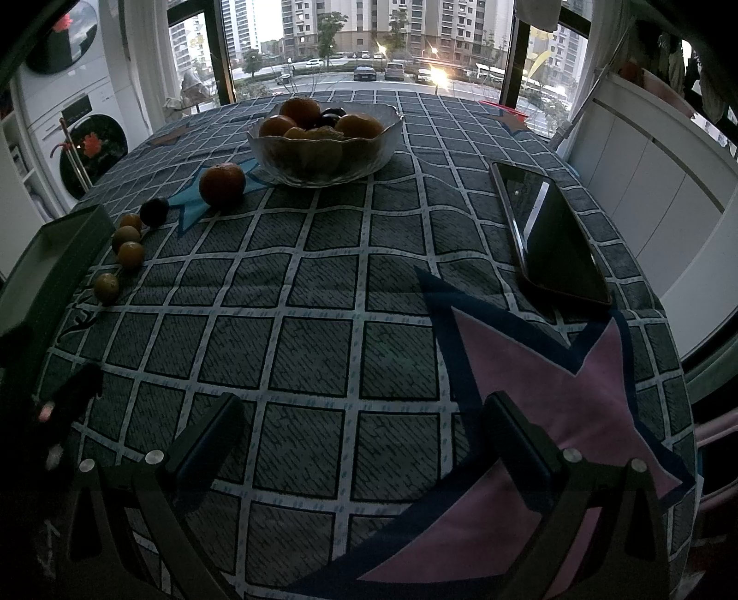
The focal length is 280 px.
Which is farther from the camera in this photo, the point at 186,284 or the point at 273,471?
the point at 186,284

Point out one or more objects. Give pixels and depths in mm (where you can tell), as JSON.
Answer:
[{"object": "matt woven cloth", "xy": [323, 286], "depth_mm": 145}, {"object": "oranges", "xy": [222, 183], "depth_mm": 177}, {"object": "box", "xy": [50, 259]}, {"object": "bowl", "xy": [323, 153], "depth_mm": 165}, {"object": "phone", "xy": [553, 240], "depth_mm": 159}]

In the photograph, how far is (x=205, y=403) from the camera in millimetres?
110

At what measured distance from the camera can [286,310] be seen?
13.7 centimetres

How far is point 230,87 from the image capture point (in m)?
1.179

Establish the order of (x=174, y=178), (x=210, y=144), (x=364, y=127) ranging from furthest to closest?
(x=210, y=144), (x=174, y=178), (x=364, y=127)

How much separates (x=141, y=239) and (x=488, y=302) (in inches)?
10.29

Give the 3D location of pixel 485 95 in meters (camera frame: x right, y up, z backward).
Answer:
(0.835, 1.480, -1.349)

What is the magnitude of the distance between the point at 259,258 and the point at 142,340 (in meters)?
0.087

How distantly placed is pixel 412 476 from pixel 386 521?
2.0cm

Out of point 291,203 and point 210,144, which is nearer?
point 291,203

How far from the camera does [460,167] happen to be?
0.741 ft

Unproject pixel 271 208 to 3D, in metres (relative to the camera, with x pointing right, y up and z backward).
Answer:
(-0.065, 0.076, -0.186)

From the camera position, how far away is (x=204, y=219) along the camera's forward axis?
18.7 cm

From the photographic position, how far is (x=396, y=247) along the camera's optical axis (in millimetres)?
159

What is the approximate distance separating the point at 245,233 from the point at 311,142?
74 millimetres

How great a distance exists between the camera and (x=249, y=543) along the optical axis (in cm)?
7.7

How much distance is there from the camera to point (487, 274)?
0.142m
